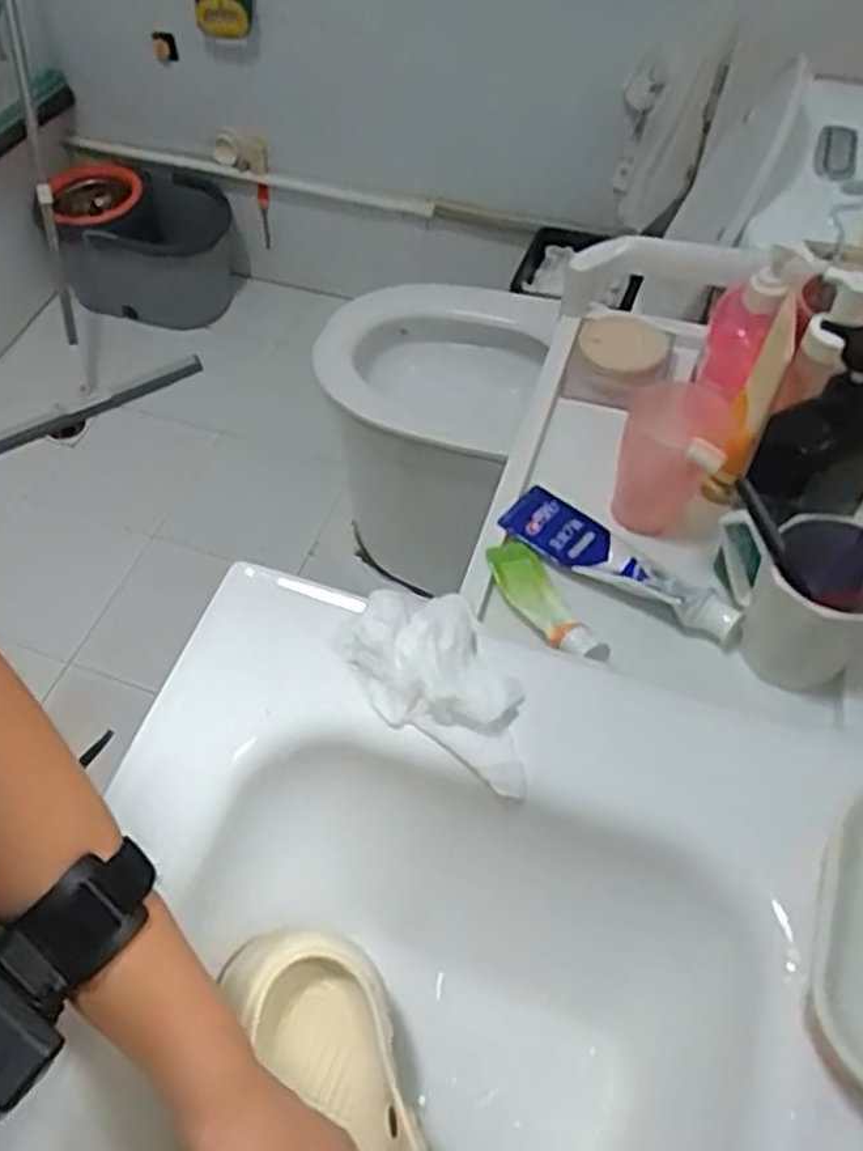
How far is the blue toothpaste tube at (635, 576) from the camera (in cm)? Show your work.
Opposite edges: (511, 505), (733, 639)
Physical size ≈ 20.4 cm
Apparent size = √((733 − 511)² + (639 − 505)²) = 259 px
Focal length ≈ 860 px
Distance from the camera = focal length × physical size / apparent size = 860 × 20.4 / 259 = 67.7 cm
